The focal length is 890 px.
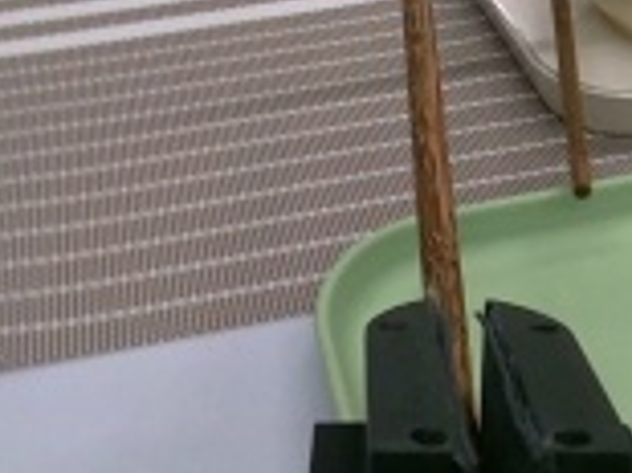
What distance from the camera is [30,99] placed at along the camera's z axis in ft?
1.008

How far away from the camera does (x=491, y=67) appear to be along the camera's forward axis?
0.988 ft

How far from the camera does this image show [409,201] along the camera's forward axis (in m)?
0.252

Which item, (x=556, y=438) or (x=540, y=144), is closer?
(x=556, y=438)

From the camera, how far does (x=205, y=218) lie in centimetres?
25.3

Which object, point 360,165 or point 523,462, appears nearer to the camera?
point 523,462

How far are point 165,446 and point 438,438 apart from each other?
13.1 centimetres

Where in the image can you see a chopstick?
(430,140)

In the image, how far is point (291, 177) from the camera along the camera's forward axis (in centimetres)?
26.4

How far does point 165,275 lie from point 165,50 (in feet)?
0.378

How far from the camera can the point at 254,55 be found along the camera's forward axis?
1.042ft

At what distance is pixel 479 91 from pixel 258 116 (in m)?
0.072

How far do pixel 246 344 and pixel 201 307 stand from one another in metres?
0.018

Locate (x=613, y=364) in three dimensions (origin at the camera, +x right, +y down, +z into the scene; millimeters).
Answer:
(69, 30, 200)

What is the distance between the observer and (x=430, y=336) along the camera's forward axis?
0.094 m

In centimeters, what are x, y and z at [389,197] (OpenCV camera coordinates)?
(2.1, -1.1, 25.4)

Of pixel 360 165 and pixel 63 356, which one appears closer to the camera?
pixel 63 356

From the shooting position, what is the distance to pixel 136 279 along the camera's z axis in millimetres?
237
